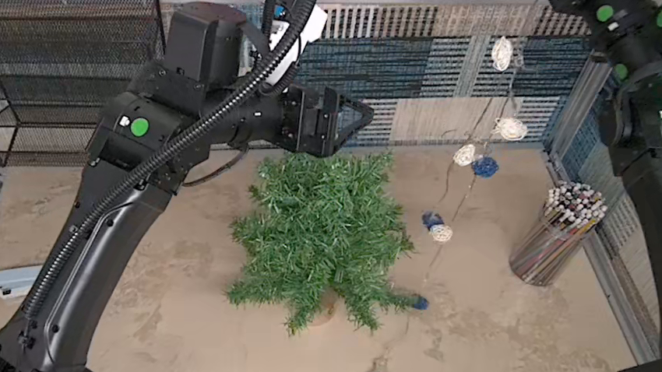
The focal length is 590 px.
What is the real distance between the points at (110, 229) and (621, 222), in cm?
98.8
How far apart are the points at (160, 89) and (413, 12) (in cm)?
68.5
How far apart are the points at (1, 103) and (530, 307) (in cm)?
103.7
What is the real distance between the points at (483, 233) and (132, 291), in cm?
65.7
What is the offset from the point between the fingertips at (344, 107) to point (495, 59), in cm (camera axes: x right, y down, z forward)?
17.8, -6.1, 2.9
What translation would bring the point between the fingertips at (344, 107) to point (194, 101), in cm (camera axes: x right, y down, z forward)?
-15.1, 2.1, -15.1
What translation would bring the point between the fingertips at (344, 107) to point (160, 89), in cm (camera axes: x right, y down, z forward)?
-18.2, 0.8, -13.6
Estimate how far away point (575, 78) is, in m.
1.149
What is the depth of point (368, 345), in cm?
95.2
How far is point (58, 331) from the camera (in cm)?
46.4
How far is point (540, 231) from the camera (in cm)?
95.1
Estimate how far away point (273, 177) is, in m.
0.777
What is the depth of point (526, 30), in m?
1.066
